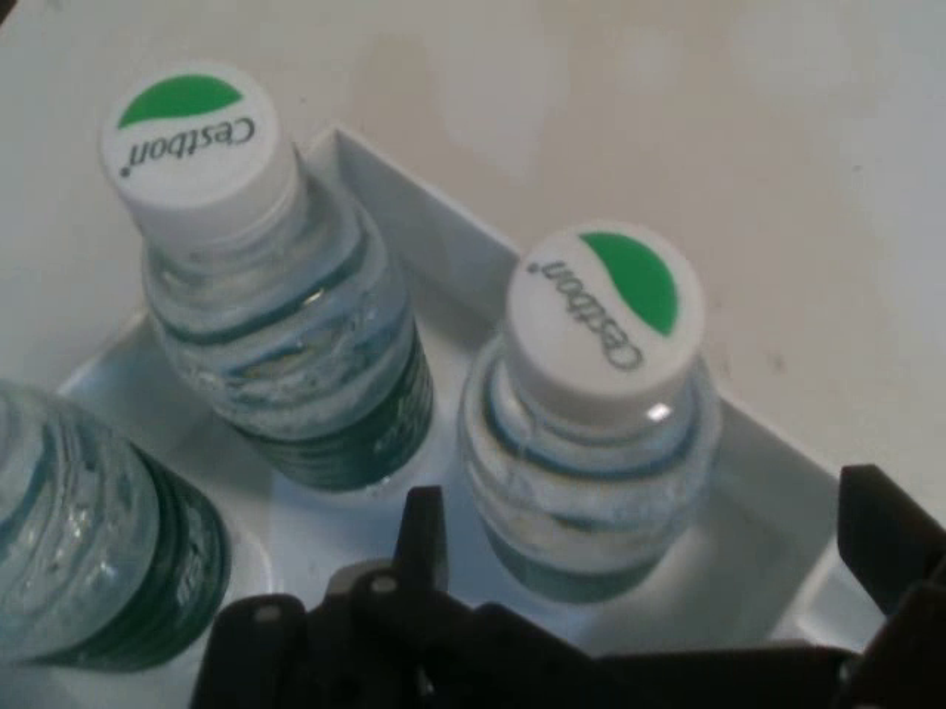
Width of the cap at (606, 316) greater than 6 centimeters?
No.

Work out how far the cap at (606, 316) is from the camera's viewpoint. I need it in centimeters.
15.3 centimeters.

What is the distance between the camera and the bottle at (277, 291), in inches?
7.4 inches.

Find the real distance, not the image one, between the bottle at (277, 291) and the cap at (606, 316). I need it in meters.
0.073 meters.

